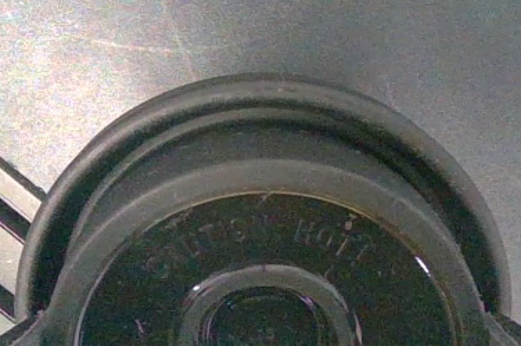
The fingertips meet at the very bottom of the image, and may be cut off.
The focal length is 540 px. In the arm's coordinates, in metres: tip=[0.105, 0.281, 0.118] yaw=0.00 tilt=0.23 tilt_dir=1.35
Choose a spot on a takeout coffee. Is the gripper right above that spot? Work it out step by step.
Takeout coffee: pixel (263, 332)
Spot straight below the gripper: (266, 342)
Gap right in the image ~ 0.000 m
Gap up in the image ~ 0.005 m
Image right, in the arm's axes = (cos(yaw), sin(yaw)) = (cos(0.00), sin(0.00)) = (1.000, 0.000)
Image up, in the arm's axes = (-sin(yaw), cos(yaw)) = (0.000, 1.000)
Move = gap right * image right + gap up * image up = 0.000 * (1.000, 0.000) + 0.005 * (0.000, 1.000) = (0.000, 0.005) m
New position = tip + move = (0.105, 0.281) + (0.000, 0.005) = (0.105, 0.286) m
Distance to move = sqrt(0.000**2 + 0.005**2) = 0.005 m
Lined up (within 0.02 m)? 0.005 < 0.02, so yes
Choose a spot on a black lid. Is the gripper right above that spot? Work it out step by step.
Black lid: pixel (263, 235)
Spot straight below the gripper: (266, 342)
Gap right in the image ~ 0.000 m
Gap up in the image ~ 0.022 m
Image right, in the arm's axes = (cos(yaw), sin(yaw)) = (cos(0.00), sin(0.00)) = (1.000, 0.000)
Image up, in the arm's axes = (-sin(yaw), cos(yaw)) = (0.000, 1.000)
Move = gap right * image right + gap up * image up = 0.000 * (1.000, 0.000) + 0.022 * (0.000, 1.000) = (0.000, 0.022) m
New position = tip + move = (0.105, 0.281) + (0.000, 0.022) = (0.105, 0.303) m
Distance to move = sqrt(0.000**2 + 0.022**2) = 0.022 m
Lined up (within 0.02 m)? 0.022 >= 0.02, so no
